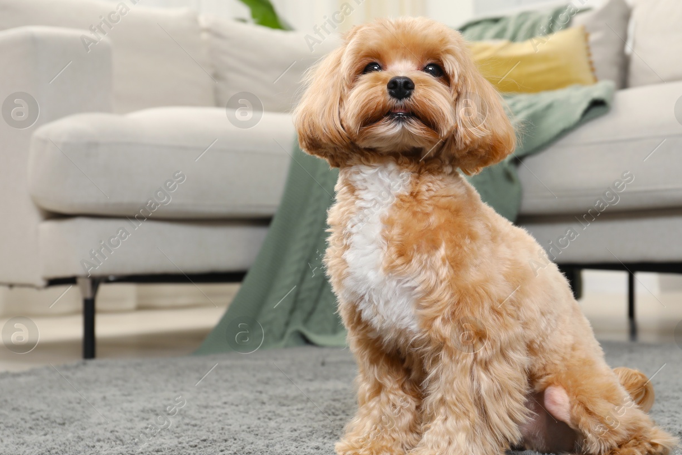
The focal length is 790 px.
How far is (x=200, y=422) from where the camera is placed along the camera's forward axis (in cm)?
130

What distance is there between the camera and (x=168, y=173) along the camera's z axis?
203 cm

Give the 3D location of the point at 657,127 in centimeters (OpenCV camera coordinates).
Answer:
(81, -26, 201)

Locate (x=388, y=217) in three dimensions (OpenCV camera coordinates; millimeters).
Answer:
(62, -13, 1046)

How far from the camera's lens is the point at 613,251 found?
215 centimetres

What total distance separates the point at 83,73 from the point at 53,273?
1.75 ft

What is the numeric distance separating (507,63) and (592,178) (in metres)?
0.71

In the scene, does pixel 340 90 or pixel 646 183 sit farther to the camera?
pixel 646 183

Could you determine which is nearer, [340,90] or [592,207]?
[340,90]

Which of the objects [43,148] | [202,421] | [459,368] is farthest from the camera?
[43,148]

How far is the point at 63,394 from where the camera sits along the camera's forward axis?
5.06 ft

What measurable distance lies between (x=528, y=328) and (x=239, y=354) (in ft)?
3.91

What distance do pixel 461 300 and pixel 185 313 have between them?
277cm

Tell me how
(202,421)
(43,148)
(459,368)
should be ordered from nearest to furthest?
(459,368) < (202,421) < (43,148)

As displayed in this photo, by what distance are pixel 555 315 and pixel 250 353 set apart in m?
1.19

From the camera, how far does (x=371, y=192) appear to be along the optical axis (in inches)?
42.1

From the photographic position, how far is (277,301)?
7.28 ft

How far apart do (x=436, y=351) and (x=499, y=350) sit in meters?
0.08

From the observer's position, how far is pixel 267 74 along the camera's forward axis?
9.92 feet

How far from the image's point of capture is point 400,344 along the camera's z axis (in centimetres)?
108

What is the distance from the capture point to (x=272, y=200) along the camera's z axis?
7.40 feet

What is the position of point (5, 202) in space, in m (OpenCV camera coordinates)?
(-0.87, -0.07, 2.06)

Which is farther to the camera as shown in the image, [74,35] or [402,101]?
[74,35]
